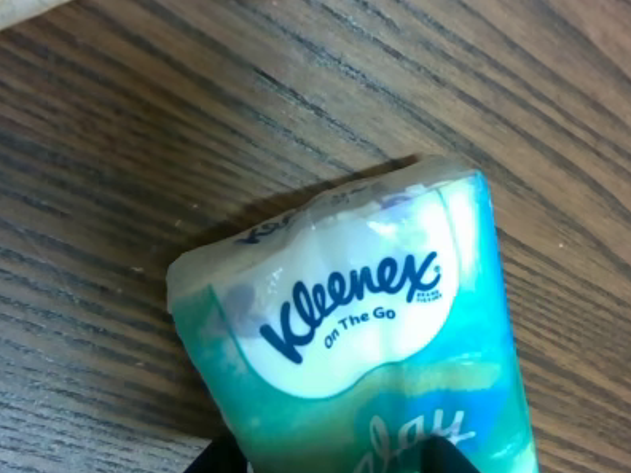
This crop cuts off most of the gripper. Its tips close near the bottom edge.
You point straight at the packet @ (338,308) after moving 0.1 cm left and 3.2 cm up.
